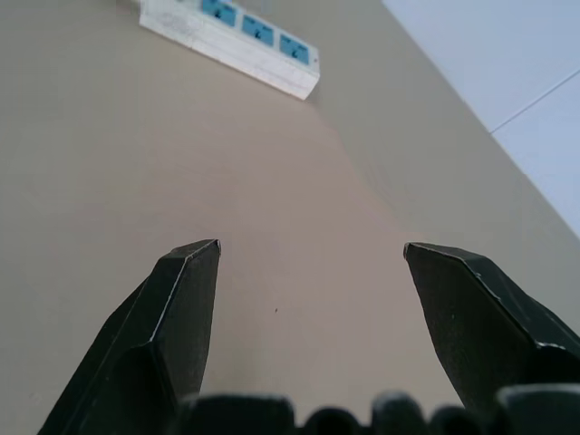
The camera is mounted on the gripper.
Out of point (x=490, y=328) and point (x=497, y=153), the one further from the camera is point (x=497, y=153).
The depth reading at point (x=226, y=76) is 359 mm.
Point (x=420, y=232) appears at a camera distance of 396 mm.
